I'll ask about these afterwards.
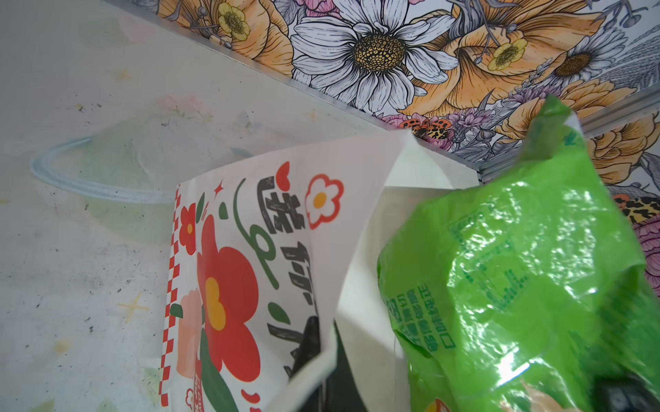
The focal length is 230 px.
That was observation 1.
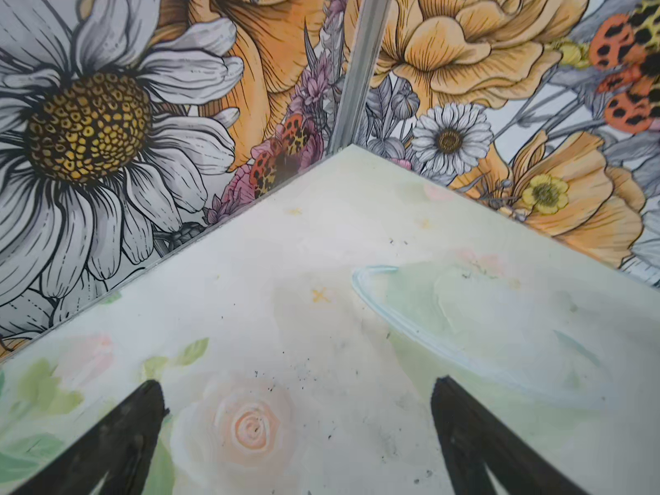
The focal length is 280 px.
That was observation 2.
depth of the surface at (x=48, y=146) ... 19.1 centimeters
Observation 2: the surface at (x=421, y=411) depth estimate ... 25.1 centimeters
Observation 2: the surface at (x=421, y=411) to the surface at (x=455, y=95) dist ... 45.3 centimeters
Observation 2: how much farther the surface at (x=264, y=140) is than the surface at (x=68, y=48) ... 23.2 centimeters
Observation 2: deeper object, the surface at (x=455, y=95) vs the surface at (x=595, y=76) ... the surface at (x=455, y=95)
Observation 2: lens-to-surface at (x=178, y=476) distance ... 18.3 centimeters
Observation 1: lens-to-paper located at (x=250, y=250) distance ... 12.7 centimeters
